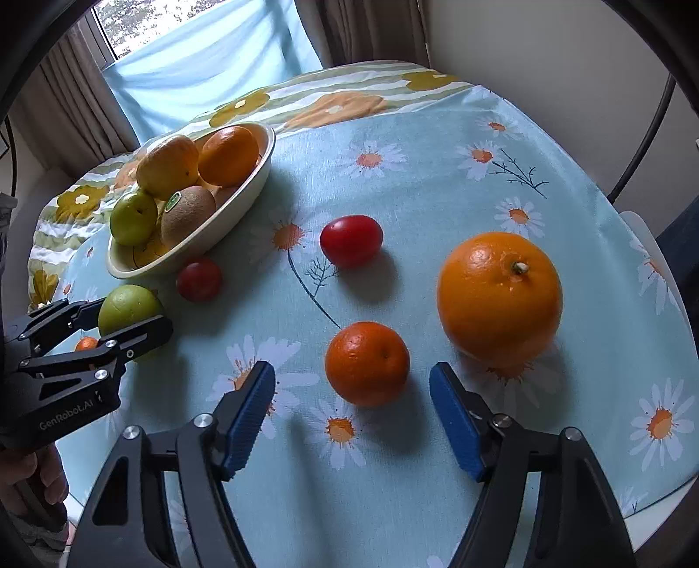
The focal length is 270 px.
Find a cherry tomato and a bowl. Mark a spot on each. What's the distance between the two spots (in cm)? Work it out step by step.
Cherry tomato: pixel (350, 239), depth: about 14.0 cm
Bowl: pixel (231, 212), depth: about 16.2 cm
Difference across the image: about 8.5 cm
Depth difference = 16.2 - 14.0 = 2.2 cm
Straight-line distance = sqrt(difference across the image^2 + depth difference^2) = sqrt(8.5^2 + 2.2^2) = 8.8 cm
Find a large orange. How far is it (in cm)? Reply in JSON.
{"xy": [229, 154], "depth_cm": 17.9}
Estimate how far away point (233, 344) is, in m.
0.15
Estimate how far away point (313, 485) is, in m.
0.11
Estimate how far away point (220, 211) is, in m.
0.15
